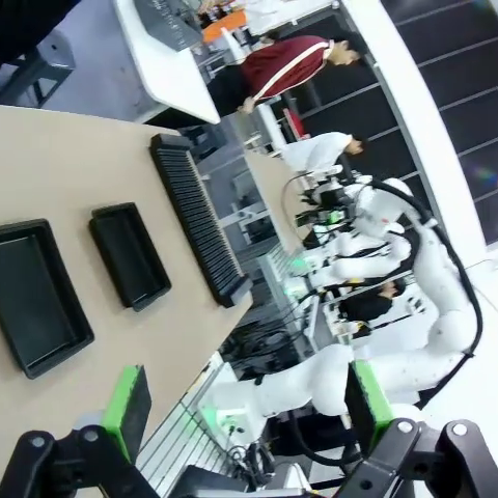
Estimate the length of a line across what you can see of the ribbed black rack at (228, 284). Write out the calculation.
Actual size ≈ 48.2 cm
Opposite edges: (164, 135), (237, 302)
Size in pixels = √((237 − 164)² + (302 − 135)²) = 182 px
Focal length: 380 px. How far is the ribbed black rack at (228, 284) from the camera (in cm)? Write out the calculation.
Distance = focal length × actual size / size in pixels = 380 × 48.2 / 182 = 100.6 cm
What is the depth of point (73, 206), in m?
0.64
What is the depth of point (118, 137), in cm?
84.5
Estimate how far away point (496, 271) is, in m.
4.23
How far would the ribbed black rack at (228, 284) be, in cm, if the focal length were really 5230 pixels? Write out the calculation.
Distance = focal length × actual size / size in pixels = 5230 × 48.2 / 182 = 1385.1 cm
